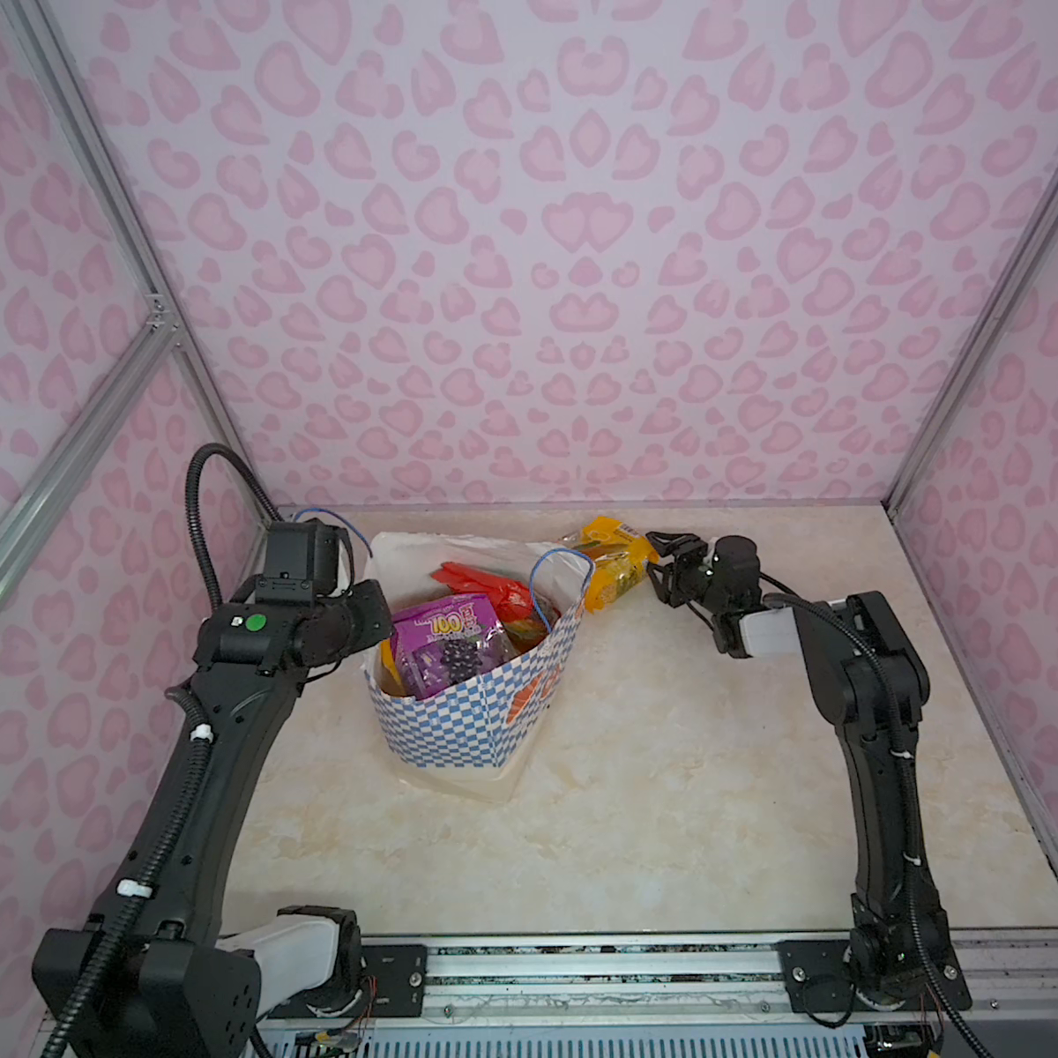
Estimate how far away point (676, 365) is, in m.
1.048
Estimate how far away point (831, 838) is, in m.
0.855
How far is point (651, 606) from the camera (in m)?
1.081
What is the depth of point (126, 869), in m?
0.404
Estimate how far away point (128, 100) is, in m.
0.765
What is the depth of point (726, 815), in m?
0.873
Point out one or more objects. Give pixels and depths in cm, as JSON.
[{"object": "purple grape candy bag", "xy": [441, 645], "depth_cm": 77.9}, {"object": "yellow fruit candy bag", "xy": [391, 677], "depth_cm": 82.3}, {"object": "checkered paper bag", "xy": [484, 735], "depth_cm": 75.1}, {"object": "red fruit candy bag", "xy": [514, 601], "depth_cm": 86.2}]
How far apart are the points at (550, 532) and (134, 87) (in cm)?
80.8
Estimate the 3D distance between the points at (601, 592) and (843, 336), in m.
0.541
